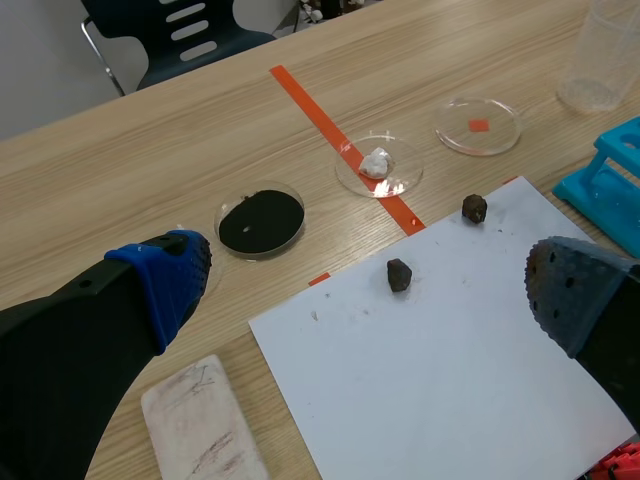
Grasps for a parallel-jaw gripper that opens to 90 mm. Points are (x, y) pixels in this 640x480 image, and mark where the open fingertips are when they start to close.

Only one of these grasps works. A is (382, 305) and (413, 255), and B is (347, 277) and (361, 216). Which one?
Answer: A

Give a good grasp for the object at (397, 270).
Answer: [[373, 274], [423, 284]]

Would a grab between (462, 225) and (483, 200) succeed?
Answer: Yes

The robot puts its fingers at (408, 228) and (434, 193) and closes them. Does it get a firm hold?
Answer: No

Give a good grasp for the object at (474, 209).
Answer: [[452, 203], [493, 223]]

